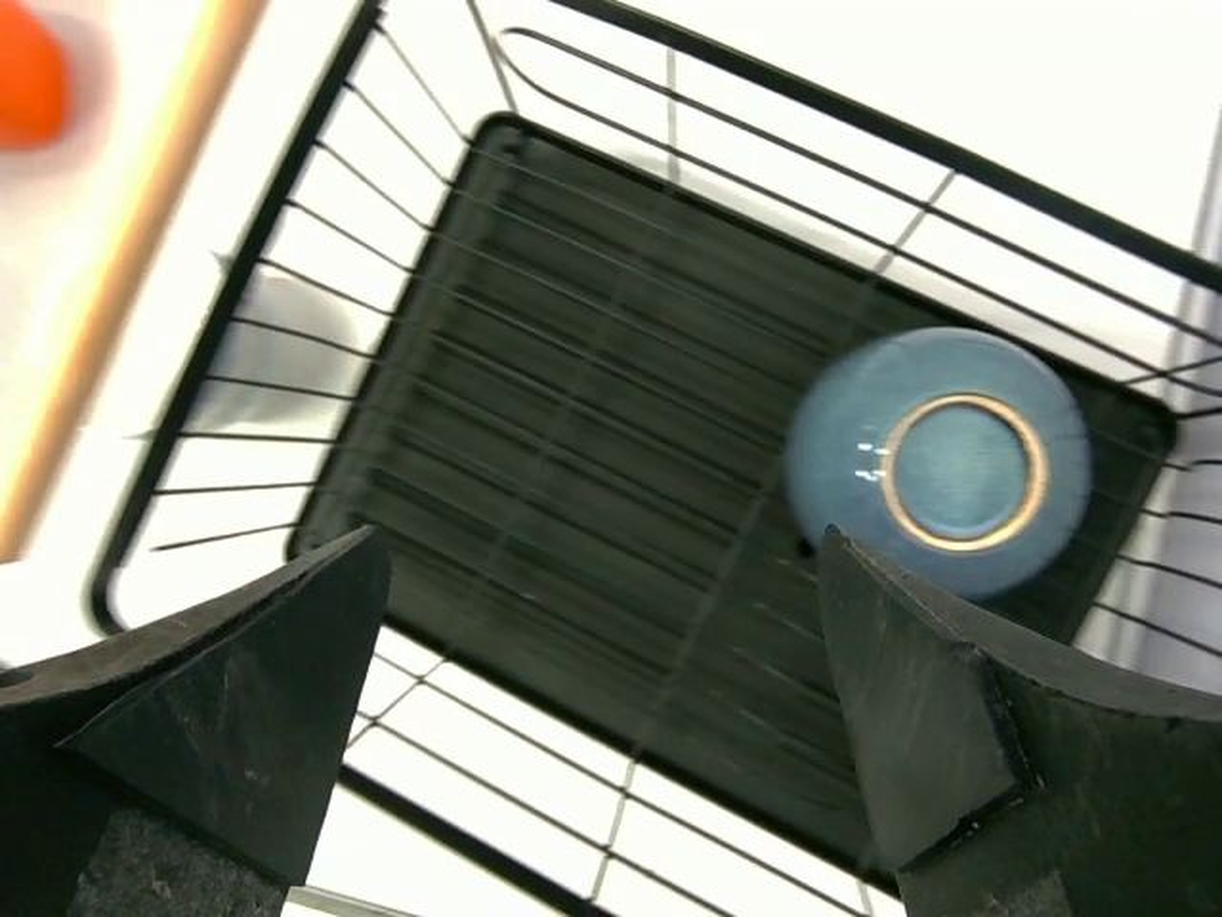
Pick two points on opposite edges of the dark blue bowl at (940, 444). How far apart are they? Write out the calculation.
True size ≈ 13.2 cm
Edge pixels: (801, 404), (1085, 504)
Size in pixels = √((1085 - 801)² + (504 - 404)²) = 301 px
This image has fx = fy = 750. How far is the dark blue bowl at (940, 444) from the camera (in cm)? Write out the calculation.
Distance = focal length × true size / size in pixels = 750 × 13.2 / 301 = 32.9 cm
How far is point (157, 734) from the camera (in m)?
0.078
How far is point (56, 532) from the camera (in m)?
0.507
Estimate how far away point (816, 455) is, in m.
0.349
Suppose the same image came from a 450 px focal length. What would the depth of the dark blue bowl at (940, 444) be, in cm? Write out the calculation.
Distance = focal length × true size / size in pixels = 450 × 13.2 / 301 = 19.7 cm
